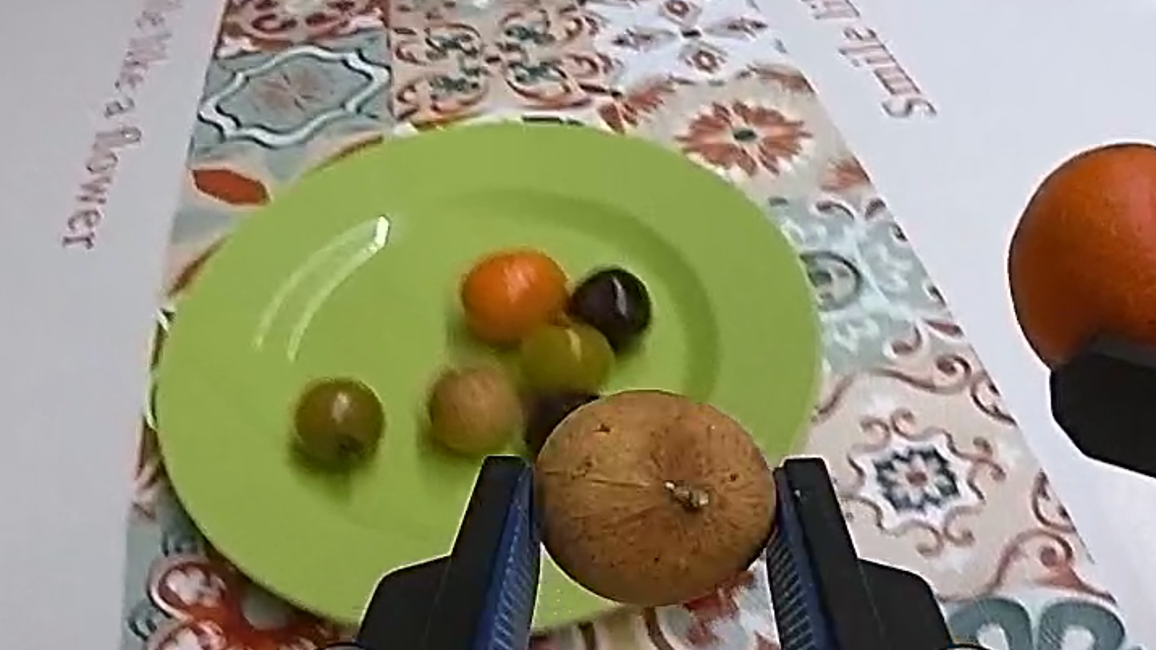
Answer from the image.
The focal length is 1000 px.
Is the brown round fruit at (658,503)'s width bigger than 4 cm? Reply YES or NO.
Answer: NO.
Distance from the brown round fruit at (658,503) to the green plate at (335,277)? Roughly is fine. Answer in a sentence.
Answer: The segment joining the green plate at (335,277) and the brown round fruit at (658,503) has a length of 27 cm.
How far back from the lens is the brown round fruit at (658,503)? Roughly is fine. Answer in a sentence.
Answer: The photo places the brown round fruit at (658,503) at a depth of 11 cm.
